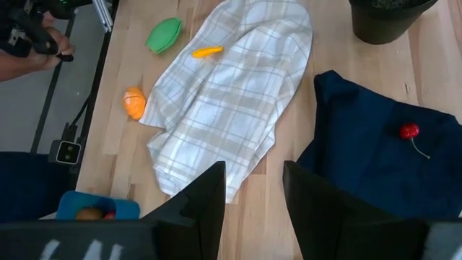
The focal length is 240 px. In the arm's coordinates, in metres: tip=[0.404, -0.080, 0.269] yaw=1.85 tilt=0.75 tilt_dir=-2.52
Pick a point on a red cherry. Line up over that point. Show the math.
Red cherry: at (409, 130)
Spot straight below the gripper: (295, 198)
Offset right in the picture ≈ 0.161 m
Offset up in the picture ≈ 0.086 m
Picture right, in the arm's axes = (cos(yaw), sin(yaw)) = (cos(1.85), sin(1.85)) = (-0.276, 0.961)
Picture up, in the arm's axes = (-sin(yaw), cos(yaw)) = (-0.961, -0.276)
Move = offset right × picture right + offset up × picture up = 0.161 × (-0.276, 0.961) + 0.086 × (-0.961, -0.276) = (-0.127, 0.131) m
New position = tip + move = (0.404, -0.080) + (-0.127, 0.131) = (0.277, 0.051) m
Distance to move = √((-0.127)² + 0.131²) = 0.182 m
Lined up before the move (within 0.02 m)? 0.182 ≥ 0.02, so no
